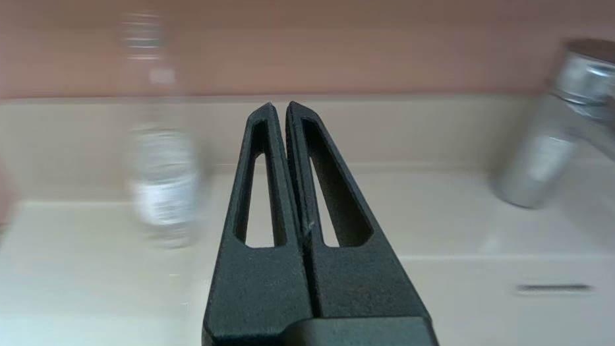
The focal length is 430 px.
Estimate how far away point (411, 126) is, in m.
0.44
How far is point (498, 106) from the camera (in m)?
0.42
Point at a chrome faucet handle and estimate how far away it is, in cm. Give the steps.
Location: (599, 58)
Endpoints: (607, 98), (613, 42)
Size in pixels = sqrt((613 - 607)**2 + (98 - 42)**2) = 56 px
Real size ~ 4.5 cm
Distance from the camera = focal length * real size / size in pixels = 430 * 4.5 / 56 = 34.6 cm
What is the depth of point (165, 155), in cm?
42.3
